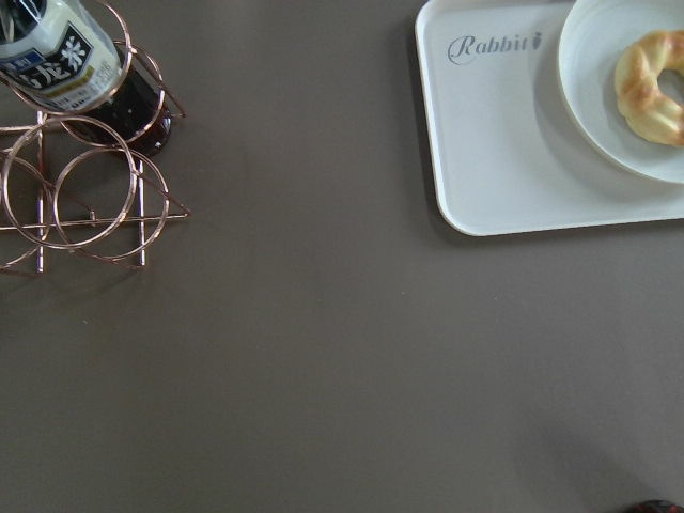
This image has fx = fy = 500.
viewer distance to the point at 591,181:
43.1 centimeters
depth at the point at 417,392:
40.9 centimeters
depth at the point at 117,174:
43.3 centimeters
measured depth of the point at 59,418:
40.6 centimeters
real distance the point at 402,140 to the point at 591,181:
16.7 centimeters
the point at 471,398 range from camera:
40.8 centimeters
sensor-to-point at 402,140 distance:
43.7 centimeters
the point at 593,343 camera range:
41.4 centimeters
